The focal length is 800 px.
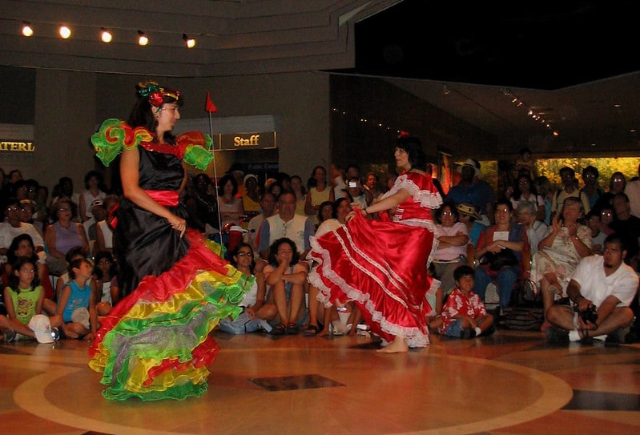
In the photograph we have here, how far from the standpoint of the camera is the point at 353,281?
622 centimetres

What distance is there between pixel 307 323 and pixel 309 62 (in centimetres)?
524

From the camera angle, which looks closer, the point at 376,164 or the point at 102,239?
the point at 102,239

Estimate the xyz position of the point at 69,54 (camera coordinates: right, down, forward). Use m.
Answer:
(-3.82, -2.48, 12.23)

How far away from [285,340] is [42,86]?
7859 millimetres

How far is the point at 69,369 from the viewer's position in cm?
539

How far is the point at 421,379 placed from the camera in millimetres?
4883

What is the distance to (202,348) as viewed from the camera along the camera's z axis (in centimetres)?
450

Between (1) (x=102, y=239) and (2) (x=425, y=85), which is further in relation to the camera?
(2) (x=425, y=85)

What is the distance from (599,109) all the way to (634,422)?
12586 millimetres

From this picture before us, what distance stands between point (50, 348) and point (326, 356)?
2.42 m

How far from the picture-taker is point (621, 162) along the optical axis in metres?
17.7

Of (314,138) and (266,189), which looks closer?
(266,189)

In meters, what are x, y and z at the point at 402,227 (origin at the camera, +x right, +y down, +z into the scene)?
(0.64, 0.07, 6.18)

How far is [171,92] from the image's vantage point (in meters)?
4.61

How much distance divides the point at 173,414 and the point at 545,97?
11.8 m

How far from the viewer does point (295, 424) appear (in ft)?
12.0

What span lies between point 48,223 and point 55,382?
206 inches

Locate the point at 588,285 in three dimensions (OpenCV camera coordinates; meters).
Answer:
(2.37, 0.60, 7.09)

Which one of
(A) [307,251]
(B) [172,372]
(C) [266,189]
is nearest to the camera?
(B) [172,372]

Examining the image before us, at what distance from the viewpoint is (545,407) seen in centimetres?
407

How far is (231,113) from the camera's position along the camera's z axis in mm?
12969

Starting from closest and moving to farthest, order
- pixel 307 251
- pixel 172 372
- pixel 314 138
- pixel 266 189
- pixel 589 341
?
1. pixel 172 372
2. pixel 589 341
3. pixel 307 251
4. pixel 266 189
5. pixel 314 138
